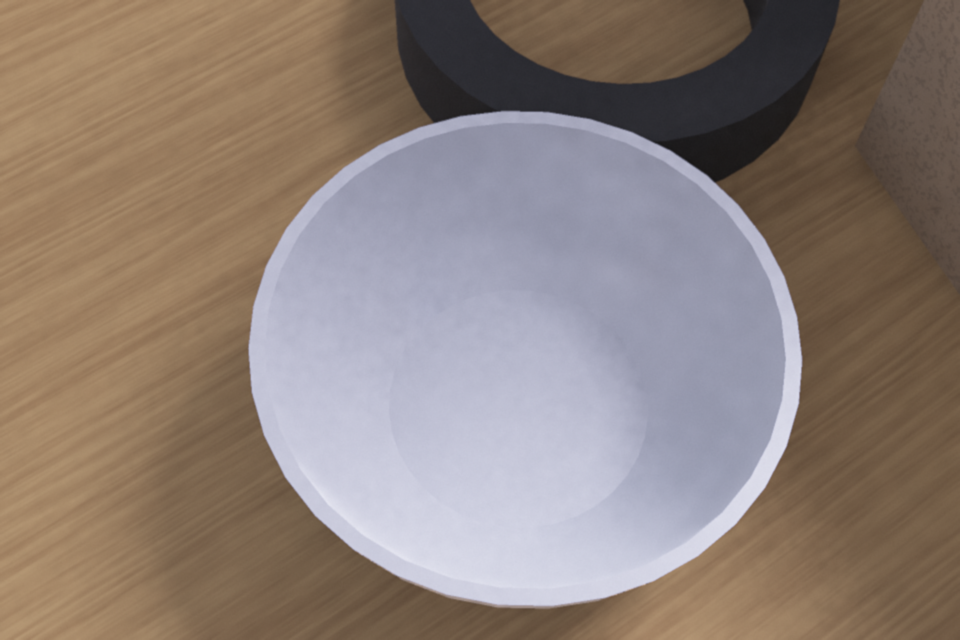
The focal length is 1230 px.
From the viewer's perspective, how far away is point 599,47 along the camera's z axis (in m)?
0.318

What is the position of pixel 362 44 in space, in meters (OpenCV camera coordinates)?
(-0.030, -0.071, 0.317)

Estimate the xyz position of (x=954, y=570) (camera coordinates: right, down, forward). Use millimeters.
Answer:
(98, 52, 254)

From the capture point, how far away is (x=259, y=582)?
251mm

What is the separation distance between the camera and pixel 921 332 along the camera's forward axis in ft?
0.919

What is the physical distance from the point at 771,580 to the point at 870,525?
0.99 inches

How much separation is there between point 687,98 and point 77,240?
14.5 cm

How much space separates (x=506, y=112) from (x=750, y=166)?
7.3 cm

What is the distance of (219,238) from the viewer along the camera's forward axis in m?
0.289

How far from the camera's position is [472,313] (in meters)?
0.276

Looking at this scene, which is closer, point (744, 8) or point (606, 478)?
point (606, 478)

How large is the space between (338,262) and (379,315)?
0.016m

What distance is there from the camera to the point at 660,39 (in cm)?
31.9

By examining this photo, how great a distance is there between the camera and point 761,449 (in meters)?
0.230

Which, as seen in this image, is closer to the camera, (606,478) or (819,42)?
(606,478)

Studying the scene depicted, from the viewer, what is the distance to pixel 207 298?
0.282 metres

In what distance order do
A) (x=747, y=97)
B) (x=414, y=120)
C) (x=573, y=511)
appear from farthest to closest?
(x=414, y=120)
(x=747, y=97)
(x=573, y=511)
